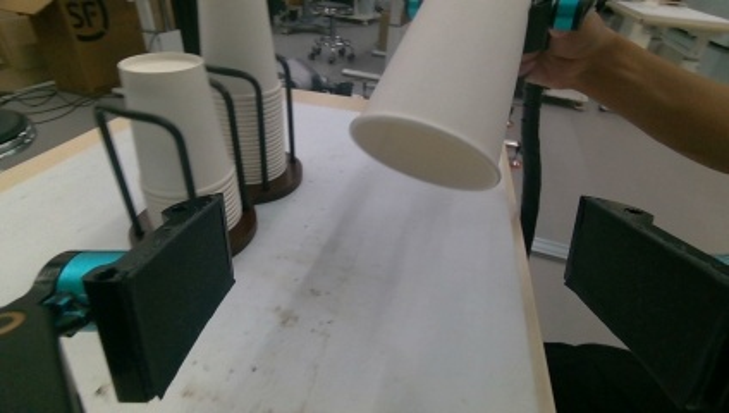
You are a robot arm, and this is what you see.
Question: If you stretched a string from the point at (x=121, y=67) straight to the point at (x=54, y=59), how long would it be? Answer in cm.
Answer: Roughly 261.0 cm.

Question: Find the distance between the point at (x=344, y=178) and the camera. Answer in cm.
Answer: Roughly 43.9 cm.

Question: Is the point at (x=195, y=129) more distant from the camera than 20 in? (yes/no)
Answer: No.

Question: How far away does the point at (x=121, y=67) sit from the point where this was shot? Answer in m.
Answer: Roughly 0.249 m.

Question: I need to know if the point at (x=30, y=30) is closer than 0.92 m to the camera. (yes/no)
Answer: No.

